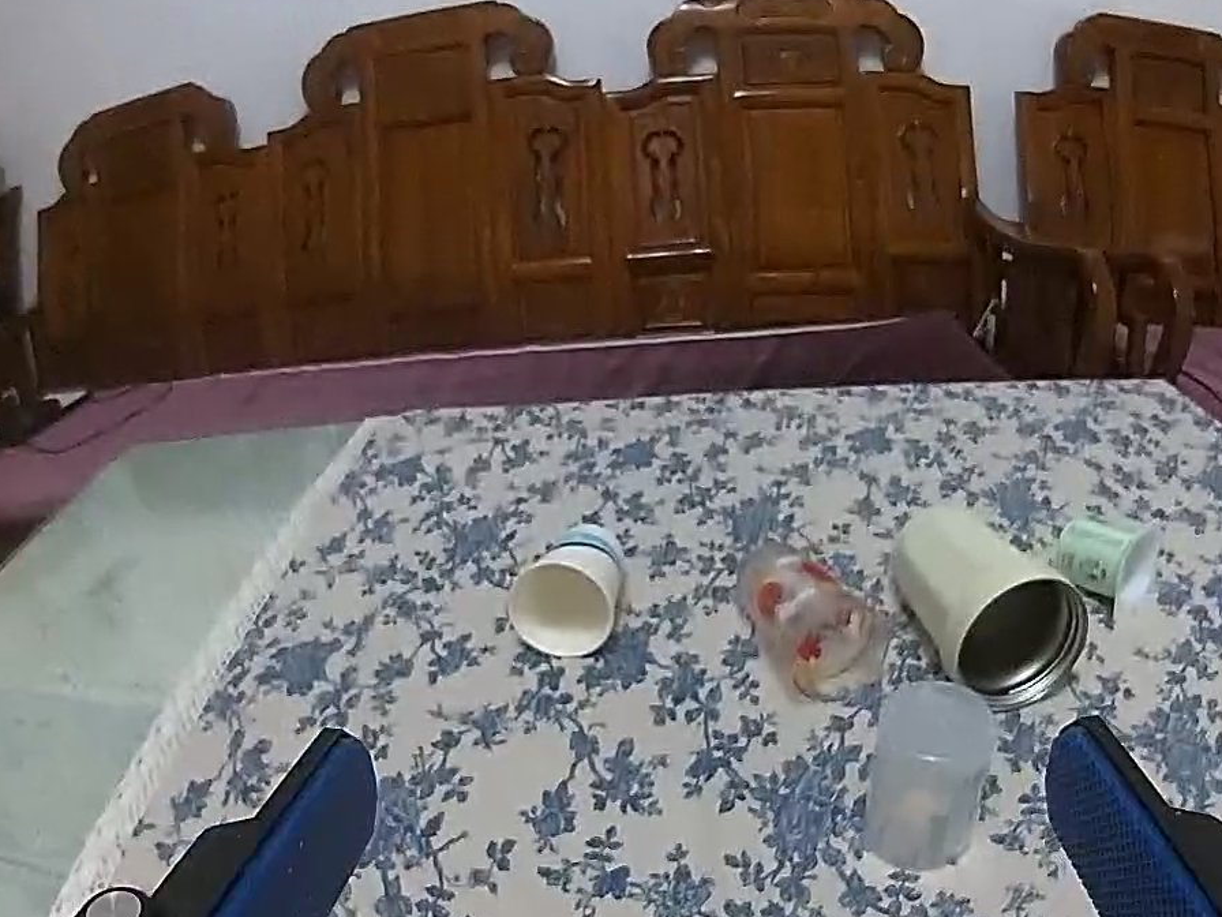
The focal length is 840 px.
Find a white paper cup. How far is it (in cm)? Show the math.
Pixel: (566, 599)
Opposite edges: (538, 559), (612, 632)
Size in pixels = √((612 - 538)² + (632 - 559)²) = 104 px
Actual size ≈ 6.7 cm
Depth = focal length × actual size / size in pixels = 840 × 6.7 / 104 = 54.1 cm
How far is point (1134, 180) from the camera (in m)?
1.486
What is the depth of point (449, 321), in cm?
154.9
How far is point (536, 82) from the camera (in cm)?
144.2
